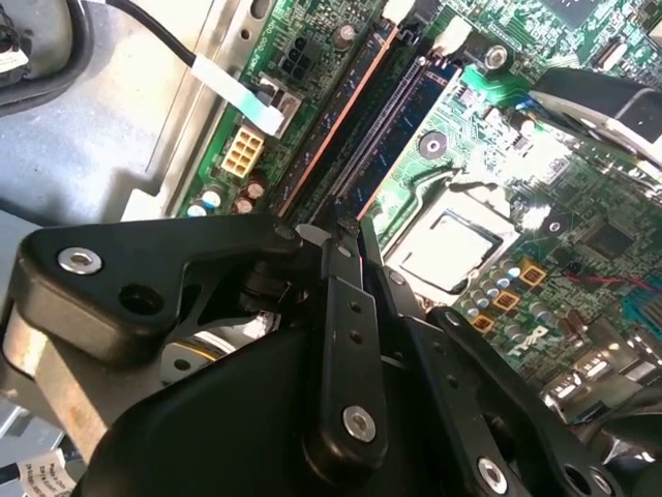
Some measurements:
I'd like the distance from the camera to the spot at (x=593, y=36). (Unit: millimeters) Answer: 152 millimeters
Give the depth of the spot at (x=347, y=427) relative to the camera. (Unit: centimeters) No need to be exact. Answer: 6 centimeters
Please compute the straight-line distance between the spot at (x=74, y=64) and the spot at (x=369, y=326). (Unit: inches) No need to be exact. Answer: 6 inches
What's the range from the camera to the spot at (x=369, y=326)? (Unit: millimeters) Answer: 90 millimeters
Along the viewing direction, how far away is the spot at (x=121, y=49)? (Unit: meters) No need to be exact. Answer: 0.16 meters
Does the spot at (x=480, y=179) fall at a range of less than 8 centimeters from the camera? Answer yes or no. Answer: No
